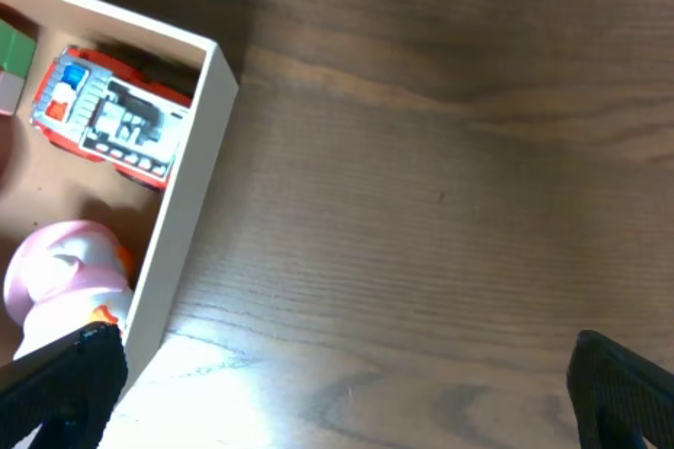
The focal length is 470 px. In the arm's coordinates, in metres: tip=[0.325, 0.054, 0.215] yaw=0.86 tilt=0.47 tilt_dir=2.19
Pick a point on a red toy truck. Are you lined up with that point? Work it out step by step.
Red toy truck: pixel (109, 115)
Going straight down, the gripper lands at: (299, 252)
Offset right in the image ≈ -0.096 m
Offset up in the image ≈ 0.075 m
Image right, in the arm's axes = (cos(yaw), sin(yaw)) = (cos(0.86), sin(0.86)) = (0.652, 0.758)
Image up, in the arm's axes = (-sin(yaw), cos(yaw)) = (-0.758, 0.652)
Move = offset right × image right + offset up × image up = -0.096 × (0.652, 0.758) + 0.075 × (-0.758, 0.652) = (-0.119, -0.024) m
Goal = tip + move = (0.325, 0.054) + (-0.119, -0.024) = (0.206, 0.030) m
Length of the move = √((-0.119)² + (-0.024)²) = 0.121 m
Lined up (within 0.02 m)? 0.121 ≥ 0.02, so no
